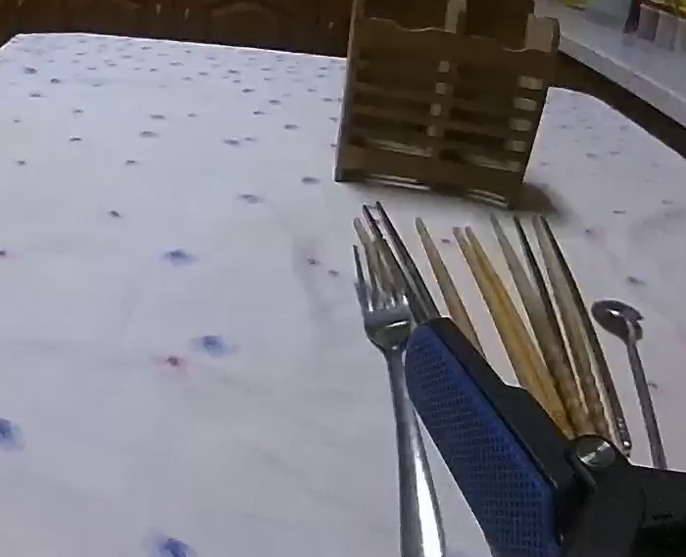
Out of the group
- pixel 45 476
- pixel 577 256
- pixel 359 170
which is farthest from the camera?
pixel 359 170

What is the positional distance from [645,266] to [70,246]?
37.8cm

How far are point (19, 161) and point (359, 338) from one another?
253 millimetres

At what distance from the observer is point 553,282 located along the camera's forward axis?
0.362 meters

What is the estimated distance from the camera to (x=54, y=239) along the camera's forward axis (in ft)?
0.963

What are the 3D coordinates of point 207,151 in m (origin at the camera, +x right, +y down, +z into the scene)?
(-0.099, -0.093, 0.427)

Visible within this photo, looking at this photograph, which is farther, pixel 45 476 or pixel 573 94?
pixel 573 94

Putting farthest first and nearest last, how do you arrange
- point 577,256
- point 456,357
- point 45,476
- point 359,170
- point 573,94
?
point 573,94 > point 359,170 > point 577,256 > point 45,476 > point 456,357

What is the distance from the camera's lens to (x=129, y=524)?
0.583ft

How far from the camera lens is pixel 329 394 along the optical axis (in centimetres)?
25.1

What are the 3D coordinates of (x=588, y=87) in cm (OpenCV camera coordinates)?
(41.8, -27.7, 90.1)

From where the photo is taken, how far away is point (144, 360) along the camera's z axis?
24.1 centimetres

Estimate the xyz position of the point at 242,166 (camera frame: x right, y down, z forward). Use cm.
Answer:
(-7.0, -7.8, 41.6)

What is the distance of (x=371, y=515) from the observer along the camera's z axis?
0.675ft

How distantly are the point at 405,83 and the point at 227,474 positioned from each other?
284 millimetres

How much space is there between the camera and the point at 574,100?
756 mm

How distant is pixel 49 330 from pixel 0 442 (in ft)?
0.219

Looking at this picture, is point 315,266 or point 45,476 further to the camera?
point 315,266

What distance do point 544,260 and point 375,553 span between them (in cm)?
24.4

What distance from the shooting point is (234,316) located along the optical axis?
280 millimetres

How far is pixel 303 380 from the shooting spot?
255 millimetres

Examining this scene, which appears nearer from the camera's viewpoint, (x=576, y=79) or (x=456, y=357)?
(x=456, y=357)

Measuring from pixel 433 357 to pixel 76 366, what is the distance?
170 millimetres
